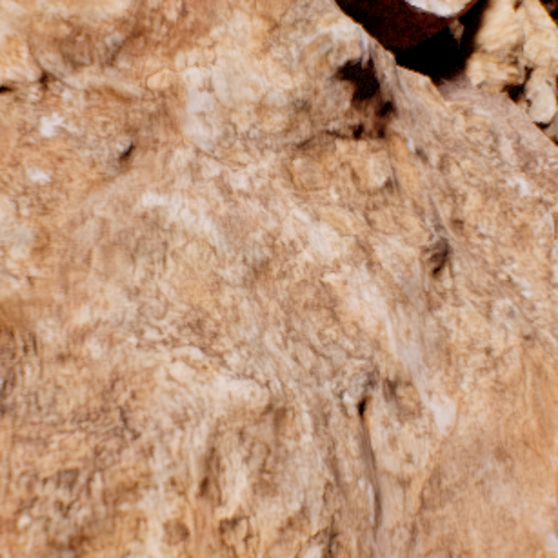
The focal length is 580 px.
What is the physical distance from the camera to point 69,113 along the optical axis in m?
17.2

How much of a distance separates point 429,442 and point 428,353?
331cm

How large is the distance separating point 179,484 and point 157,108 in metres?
12.1

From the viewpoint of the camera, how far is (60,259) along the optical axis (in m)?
15.3

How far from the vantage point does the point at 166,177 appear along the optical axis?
18.5m

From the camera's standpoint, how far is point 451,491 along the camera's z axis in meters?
19.9

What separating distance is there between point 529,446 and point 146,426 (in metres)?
15.2

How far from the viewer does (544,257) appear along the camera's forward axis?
29781 millimetres

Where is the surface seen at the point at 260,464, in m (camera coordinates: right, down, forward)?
(-0.46, 4.46, 14.51)

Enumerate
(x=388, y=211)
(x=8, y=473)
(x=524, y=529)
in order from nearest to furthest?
(x=8, y=473), (x=524, y=529), (x=388, y=211)

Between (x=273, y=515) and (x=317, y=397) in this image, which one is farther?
(x=317, y=397)

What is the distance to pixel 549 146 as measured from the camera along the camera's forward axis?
39.9 metres

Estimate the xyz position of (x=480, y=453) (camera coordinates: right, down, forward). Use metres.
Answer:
(7.00, 6.00, 20.85)

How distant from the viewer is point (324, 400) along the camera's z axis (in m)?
17.0

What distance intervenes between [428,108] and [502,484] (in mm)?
19708

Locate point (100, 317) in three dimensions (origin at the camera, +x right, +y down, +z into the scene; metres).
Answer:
(-4.58, 0.93, 14.93)

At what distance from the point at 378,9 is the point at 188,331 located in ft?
88.8

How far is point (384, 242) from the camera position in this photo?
22.7 metres

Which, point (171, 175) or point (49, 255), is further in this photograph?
point (171, 175)

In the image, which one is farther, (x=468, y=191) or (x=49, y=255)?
(x=468, y=191)

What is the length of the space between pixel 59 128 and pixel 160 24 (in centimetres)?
599

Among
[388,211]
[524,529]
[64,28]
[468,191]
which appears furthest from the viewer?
[468,191]

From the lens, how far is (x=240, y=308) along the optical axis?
17049mm
